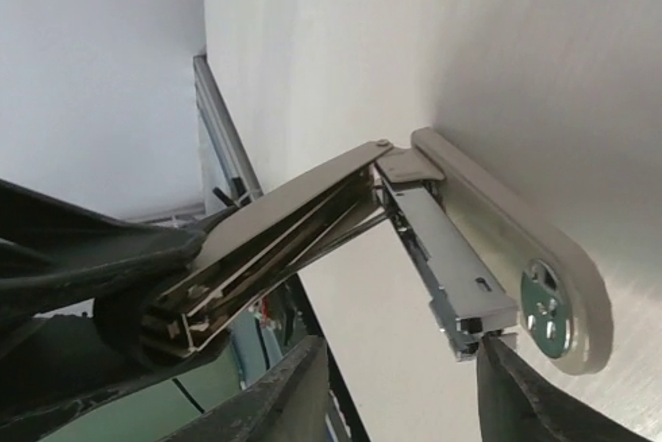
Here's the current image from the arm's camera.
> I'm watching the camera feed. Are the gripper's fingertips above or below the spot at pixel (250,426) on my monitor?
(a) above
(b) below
a
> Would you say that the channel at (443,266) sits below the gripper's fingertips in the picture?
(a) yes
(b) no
b
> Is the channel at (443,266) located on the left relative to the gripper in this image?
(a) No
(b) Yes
a
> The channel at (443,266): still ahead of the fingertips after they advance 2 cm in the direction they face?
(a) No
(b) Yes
b
